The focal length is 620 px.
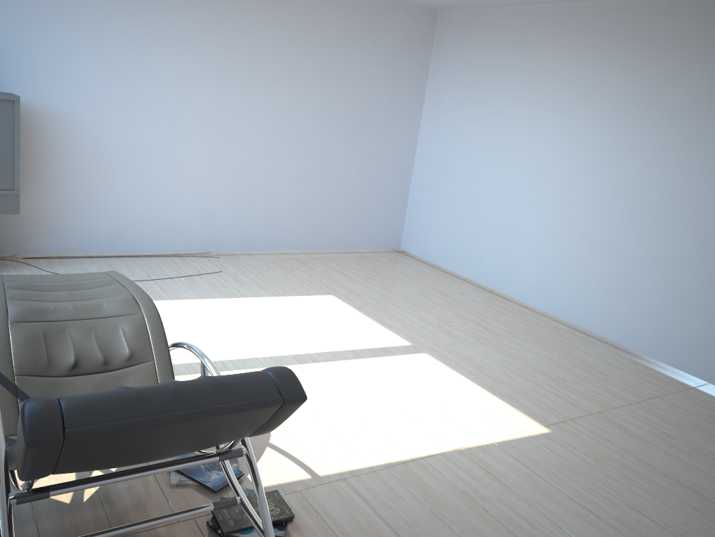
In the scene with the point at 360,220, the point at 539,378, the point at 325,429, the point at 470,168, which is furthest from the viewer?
the point at 360,220

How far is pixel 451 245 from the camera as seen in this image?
23.8 ft

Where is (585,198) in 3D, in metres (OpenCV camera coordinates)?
(2.11, -0.65, 5.76)

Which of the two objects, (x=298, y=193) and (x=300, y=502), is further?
(x=298, y=193)

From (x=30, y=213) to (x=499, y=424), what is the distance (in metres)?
4.41

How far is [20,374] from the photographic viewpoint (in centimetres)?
249

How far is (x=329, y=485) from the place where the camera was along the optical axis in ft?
9.70

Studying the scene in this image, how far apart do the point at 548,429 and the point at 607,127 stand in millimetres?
3014

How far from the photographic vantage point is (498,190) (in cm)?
664

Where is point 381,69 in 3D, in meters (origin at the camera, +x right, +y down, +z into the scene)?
(0.28, -2.27, 7.13)

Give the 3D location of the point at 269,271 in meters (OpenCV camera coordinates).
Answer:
(-0.90, 0.03, 6.33)

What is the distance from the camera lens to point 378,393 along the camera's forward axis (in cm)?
398

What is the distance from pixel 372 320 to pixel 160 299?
1.77 meters

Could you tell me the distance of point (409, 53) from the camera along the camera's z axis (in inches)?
286

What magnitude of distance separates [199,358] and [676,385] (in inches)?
154

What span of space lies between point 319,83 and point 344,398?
404 centimetres

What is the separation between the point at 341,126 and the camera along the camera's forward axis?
705cm

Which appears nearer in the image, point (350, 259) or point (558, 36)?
point (558, 36)

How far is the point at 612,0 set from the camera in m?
5.48

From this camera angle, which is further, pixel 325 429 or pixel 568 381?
pixel 568 381

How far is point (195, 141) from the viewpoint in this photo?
6.18 meters

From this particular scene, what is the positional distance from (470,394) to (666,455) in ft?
3.96

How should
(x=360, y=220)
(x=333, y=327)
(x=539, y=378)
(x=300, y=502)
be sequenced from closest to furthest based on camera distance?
1. (x=300, y=502)
2. (x=539, y=378)
3. (x=333, y=327)
4. (x=360, y=220)
